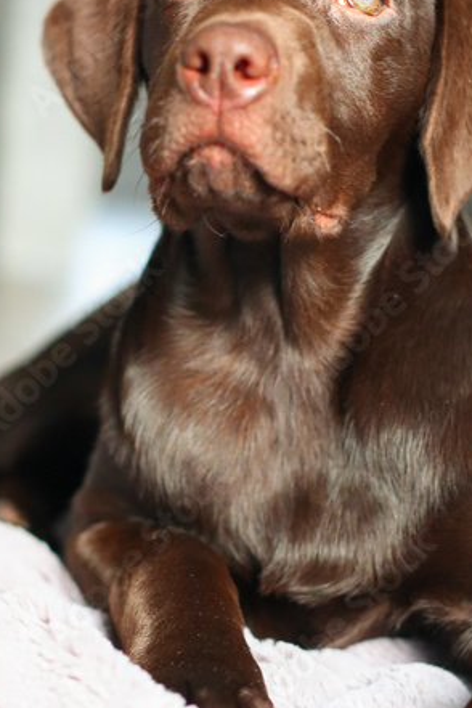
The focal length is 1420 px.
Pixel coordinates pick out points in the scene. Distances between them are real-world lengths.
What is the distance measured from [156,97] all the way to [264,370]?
0.33 meters

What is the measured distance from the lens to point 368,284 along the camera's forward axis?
161cm

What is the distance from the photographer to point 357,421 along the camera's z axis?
152 centimetres

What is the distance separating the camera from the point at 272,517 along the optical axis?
1.50 m

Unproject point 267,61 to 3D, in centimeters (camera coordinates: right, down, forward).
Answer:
(3, -27, 134)

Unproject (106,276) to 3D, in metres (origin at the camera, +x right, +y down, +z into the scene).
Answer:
(-0.52, -0.31, 5.72)

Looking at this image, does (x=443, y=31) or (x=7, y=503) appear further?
(x=7, y=503)

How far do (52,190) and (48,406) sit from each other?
3.68 metres

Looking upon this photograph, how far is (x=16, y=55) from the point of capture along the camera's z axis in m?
5.67

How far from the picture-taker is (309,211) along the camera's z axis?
1.46 meters

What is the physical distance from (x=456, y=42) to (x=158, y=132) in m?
0.37

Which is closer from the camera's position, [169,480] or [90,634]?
[90,634]

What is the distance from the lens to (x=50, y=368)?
2.20m

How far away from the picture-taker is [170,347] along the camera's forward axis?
5.33 ft

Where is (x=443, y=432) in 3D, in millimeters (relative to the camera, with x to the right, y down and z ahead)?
(220, 83, 1509)

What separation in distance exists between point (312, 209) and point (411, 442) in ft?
0.88

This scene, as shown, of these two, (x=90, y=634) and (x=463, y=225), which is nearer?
(x=90, y=634)

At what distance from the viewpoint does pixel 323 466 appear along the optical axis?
1.52 metres

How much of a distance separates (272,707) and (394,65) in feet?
2.31

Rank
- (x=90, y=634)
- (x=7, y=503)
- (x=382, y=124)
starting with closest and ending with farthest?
(x=90, y=634), (x=382, y=124), (x=7, y=503)

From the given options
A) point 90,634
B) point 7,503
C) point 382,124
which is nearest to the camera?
point 90,634

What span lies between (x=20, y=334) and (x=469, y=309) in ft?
8.88

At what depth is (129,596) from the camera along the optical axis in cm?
139
